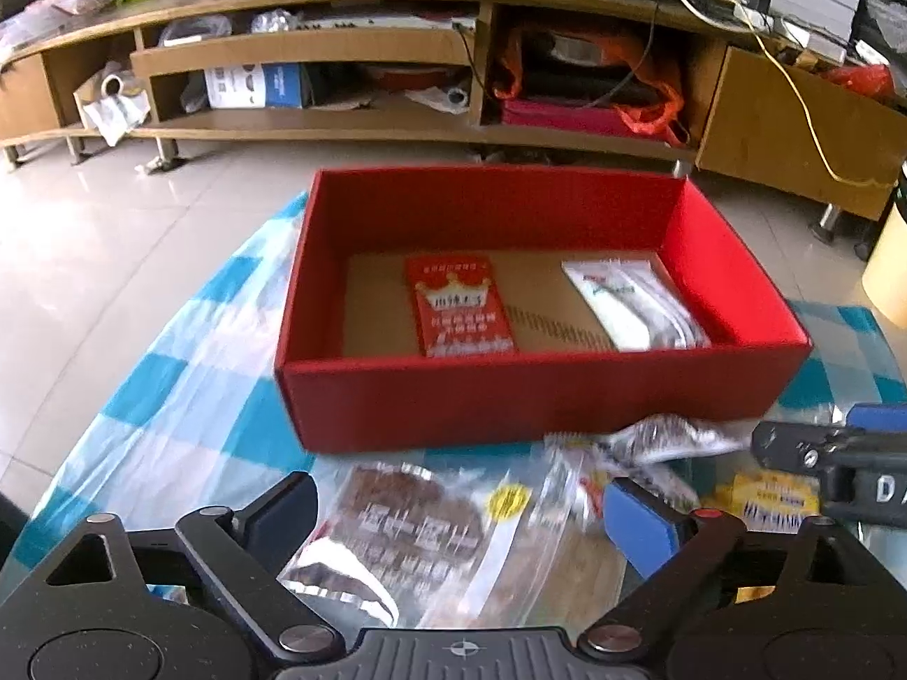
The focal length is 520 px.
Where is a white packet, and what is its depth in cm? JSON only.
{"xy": [633, 305], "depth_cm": 32.3}
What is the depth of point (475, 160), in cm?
100.6
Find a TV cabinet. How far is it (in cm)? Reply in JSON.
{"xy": [394, 74], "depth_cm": 95.8}
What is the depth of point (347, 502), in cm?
24.5
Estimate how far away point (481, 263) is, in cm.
36.3
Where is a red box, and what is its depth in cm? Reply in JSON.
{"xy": [534, 394], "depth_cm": 24.6}
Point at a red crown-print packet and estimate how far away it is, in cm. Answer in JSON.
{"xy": [459, 313], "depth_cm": 32.6}
